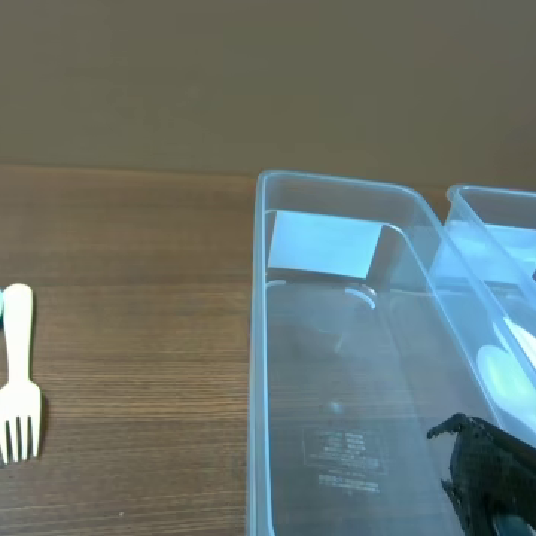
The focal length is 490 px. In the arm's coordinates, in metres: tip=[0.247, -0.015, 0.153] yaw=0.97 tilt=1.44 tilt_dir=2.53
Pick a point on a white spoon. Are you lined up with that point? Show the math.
White spoon: at (493, 356)
Going straight down, the gripper lands: below the picture
Offset right in the picture ≈ 0.186 m
Offset up in the picture ≈ 0.167 m
Picture right, in the arm's axes = (cos(yaw), sin(yaw)) = (cos(0.97), sin(0.97)) = (0.565, 0.825)
Picture up, in the arm's axes = (-sin(yaw), cos(yaw)) = (-0.825, 0.565)
Move = offset right * picture right + offset up * picture up = 0.186 * (0.565, 0.825) + 0.167 * (-0.825, 0.565) = (-0.033, 0.248) m
Target = tip + move = (0.247, -0.015) + (-0.033, 0.248) = (0.214, 0.233) m
Distance to move = sqrt((-0.033)^2 + 0.248^2) = 0.250 m
Lined up (within 0.02 m)? 0.250 >= 0.02, so no
